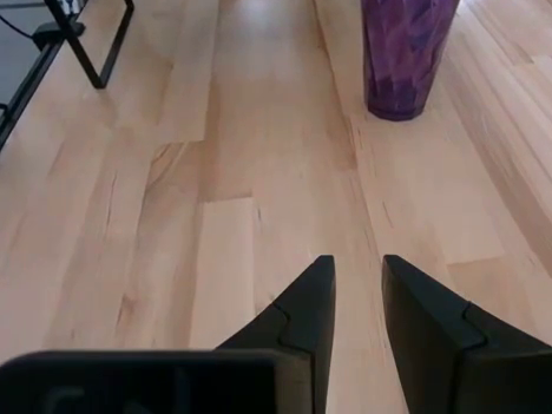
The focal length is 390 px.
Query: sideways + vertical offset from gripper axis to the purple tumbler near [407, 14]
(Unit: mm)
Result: 52 right / 90 up
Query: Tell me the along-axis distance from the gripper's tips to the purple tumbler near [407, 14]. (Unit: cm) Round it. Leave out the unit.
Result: 24
